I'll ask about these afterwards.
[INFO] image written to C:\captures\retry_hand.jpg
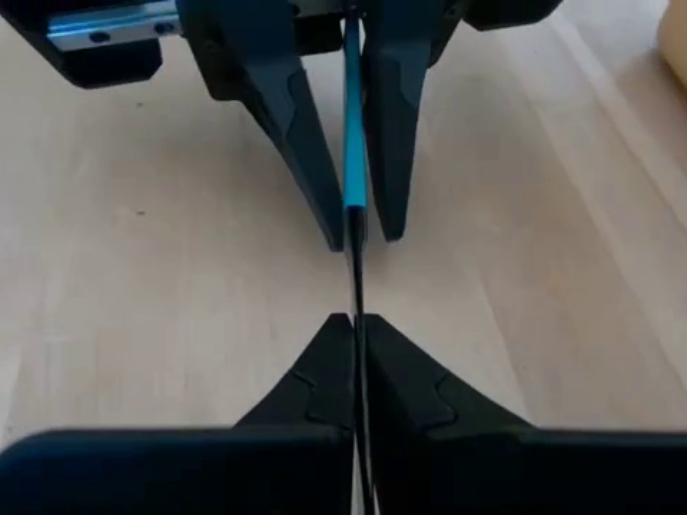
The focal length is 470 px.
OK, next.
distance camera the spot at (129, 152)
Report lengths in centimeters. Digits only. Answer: 18.4
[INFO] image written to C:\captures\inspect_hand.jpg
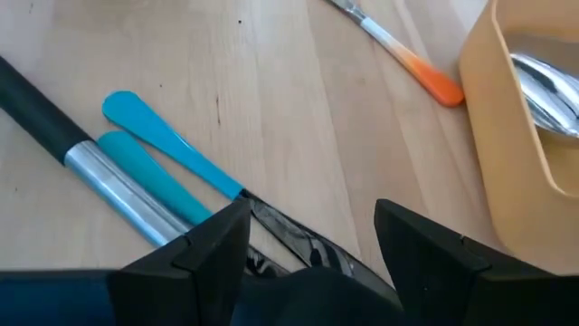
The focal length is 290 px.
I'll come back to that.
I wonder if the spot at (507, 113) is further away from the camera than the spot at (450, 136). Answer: no
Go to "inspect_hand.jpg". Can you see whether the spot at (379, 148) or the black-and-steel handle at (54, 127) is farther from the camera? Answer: spot at (379, 148)
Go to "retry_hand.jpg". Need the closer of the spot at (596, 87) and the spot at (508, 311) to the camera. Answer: spot at (508, 311)
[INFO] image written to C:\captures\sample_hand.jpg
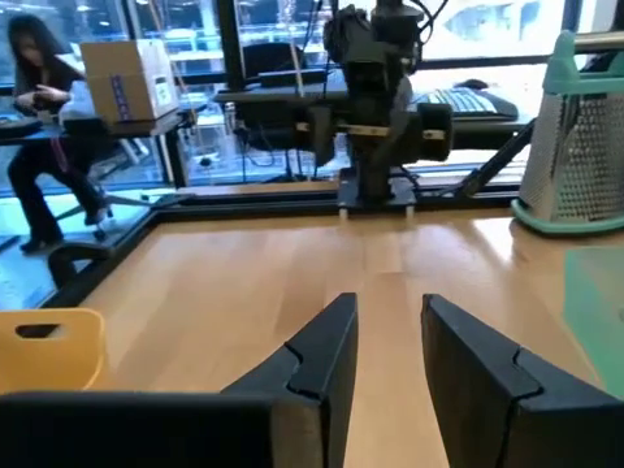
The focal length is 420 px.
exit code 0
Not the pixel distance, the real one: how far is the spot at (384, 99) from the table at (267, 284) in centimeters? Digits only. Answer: 25.7
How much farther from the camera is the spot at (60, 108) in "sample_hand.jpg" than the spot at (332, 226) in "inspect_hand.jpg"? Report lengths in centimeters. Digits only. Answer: 200.9
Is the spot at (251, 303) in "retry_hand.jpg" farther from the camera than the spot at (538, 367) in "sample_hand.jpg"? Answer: yes
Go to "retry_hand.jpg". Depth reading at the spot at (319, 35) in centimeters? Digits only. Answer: 14.4
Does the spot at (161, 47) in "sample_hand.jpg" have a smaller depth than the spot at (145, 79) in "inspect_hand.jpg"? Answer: no
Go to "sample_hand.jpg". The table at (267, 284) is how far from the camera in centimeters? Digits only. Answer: 52.3
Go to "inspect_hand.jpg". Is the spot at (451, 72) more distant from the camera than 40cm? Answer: no
